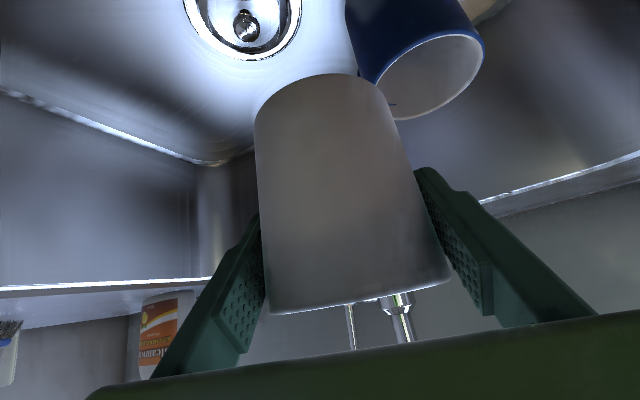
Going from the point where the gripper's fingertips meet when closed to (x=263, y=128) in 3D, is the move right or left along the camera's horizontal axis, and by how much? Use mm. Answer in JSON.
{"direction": "left", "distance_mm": 38}

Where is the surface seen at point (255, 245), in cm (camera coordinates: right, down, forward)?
(-3.0, 2.1, 11.9)

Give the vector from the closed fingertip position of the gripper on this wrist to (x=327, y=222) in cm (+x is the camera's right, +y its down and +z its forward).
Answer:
(-1.0, 0.5, -5.9)

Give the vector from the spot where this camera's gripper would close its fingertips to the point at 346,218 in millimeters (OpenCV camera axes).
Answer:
(-3, 4, -59)

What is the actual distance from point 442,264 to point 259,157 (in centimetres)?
8.8

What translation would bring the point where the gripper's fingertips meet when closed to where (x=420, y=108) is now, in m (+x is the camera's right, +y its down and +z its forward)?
(0.073, -0.081, 0.071)

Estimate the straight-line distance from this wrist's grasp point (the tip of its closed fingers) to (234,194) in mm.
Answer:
277

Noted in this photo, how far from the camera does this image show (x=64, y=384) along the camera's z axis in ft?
1.882

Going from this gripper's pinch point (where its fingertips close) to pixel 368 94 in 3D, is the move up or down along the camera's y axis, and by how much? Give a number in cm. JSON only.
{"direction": "up", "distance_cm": 5.0}

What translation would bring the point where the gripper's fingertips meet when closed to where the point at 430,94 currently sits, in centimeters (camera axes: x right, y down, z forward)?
(8.1, -9.2, 7.0)

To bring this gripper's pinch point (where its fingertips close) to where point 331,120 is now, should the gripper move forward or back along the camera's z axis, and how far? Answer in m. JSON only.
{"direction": "back", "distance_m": 0.044}

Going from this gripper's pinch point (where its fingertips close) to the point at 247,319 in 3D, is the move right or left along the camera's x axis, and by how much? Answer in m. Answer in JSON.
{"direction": "left", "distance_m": 0.040}

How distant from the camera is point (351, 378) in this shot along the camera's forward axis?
4.1 cm

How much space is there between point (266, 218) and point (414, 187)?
62 mm

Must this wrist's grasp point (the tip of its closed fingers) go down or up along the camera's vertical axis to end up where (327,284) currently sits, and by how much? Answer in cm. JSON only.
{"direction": "down", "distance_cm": 2.4}

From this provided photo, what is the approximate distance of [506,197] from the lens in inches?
8.74

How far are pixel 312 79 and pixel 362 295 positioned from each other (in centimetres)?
8.9

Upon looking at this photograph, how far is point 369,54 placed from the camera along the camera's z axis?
17.5cm

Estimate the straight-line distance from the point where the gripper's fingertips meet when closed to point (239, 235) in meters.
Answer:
0.259

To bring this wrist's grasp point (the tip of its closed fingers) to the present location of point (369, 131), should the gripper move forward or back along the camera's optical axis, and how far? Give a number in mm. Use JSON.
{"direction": "back", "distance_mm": 43}
